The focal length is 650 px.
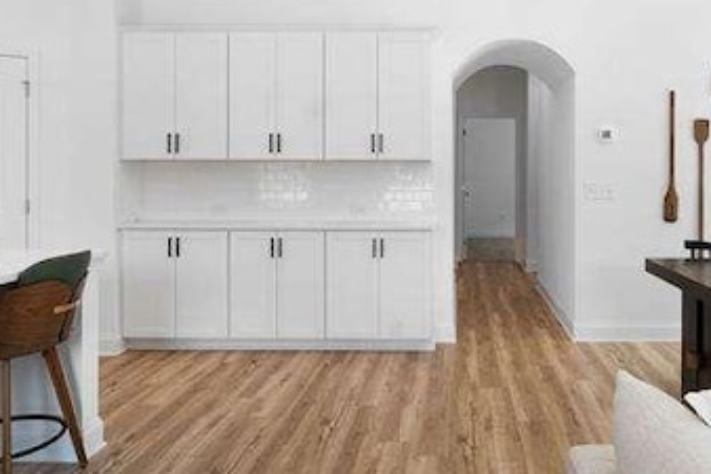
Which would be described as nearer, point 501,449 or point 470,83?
point 501,449

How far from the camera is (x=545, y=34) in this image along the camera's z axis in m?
4.69

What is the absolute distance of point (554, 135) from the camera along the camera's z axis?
5.84 meters

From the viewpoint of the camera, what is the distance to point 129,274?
491 cm

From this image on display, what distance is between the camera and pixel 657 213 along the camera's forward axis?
4.65 m

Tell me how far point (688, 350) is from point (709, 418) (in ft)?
8.21

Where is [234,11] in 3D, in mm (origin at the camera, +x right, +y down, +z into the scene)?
(-882, -1705, 5007)

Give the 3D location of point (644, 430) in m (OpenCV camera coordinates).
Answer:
(0.48, 0.32, 1.04)

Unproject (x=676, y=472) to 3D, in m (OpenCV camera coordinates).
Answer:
(0.46, 0.34, 0.91)

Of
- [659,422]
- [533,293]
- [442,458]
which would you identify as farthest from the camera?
[533,293]

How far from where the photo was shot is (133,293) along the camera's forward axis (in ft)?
16.1

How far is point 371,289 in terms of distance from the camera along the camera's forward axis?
184 inches

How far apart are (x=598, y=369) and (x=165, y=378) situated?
8.81ft

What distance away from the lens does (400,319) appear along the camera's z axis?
4645mm

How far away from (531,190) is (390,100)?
4127 mm

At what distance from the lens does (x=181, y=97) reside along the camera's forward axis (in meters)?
4.81

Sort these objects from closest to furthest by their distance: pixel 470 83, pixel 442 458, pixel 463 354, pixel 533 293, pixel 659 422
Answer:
pixel 659 422 → pixel 442 458 → pixel 463 354 → pixel 533 293 → pixel 470 83

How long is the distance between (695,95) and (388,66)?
91.5 inches

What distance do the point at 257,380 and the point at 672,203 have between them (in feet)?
10.3

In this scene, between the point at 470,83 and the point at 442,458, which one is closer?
the point at 442,458

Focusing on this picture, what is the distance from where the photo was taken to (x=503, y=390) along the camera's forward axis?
3731 mm

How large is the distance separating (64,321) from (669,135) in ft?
13.2

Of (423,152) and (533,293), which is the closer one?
(423,152)
